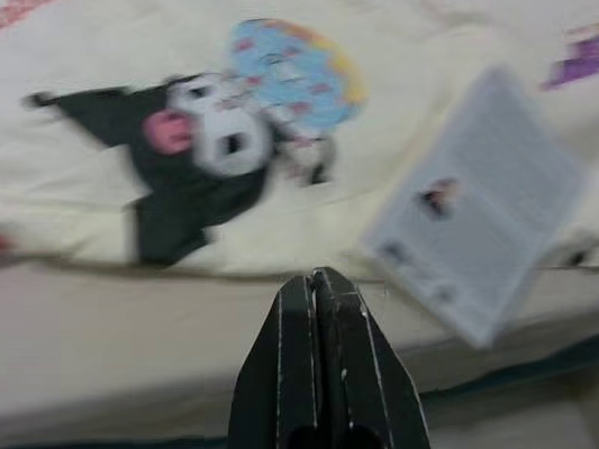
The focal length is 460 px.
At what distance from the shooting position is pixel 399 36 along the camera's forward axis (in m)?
0.495

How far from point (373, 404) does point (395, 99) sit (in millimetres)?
421

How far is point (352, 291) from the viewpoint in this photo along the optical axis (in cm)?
8.7

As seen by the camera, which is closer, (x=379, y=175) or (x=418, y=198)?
(x=418, y=198)

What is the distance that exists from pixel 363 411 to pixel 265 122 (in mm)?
368

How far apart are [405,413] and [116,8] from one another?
500mm

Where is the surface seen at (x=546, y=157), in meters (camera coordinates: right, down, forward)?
(0.224, -0.060, 0.429)

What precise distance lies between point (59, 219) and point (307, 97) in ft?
0.790

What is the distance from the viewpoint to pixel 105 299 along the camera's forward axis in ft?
1.205

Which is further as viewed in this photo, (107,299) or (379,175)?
(379,175)

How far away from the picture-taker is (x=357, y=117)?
0.436 metres

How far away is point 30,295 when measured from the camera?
36.1cm

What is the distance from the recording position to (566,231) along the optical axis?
429 millimetres

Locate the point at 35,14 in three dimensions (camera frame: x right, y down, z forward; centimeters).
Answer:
(-25.2, -20.1, 43.8)

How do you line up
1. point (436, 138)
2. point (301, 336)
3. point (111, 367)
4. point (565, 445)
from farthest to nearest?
point (565, 445), point (436, 138), point (111, 367), point (301, 336)

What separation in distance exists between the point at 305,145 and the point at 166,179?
124 mm

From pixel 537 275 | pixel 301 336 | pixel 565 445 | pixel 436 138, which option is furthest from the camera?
pixel 565 445

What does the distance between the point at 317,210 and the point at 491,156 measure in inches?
6.19

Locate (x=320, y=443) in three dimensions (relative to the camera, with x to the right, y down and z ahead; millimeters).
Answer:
(3, 33, 69)

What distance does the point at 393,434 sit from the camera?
6.4cm

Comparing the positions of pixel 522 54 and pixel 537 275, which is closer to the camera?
pixel 537 275

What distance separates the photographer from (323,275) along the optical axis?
95mm

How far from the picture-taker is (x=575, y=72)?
467 mm
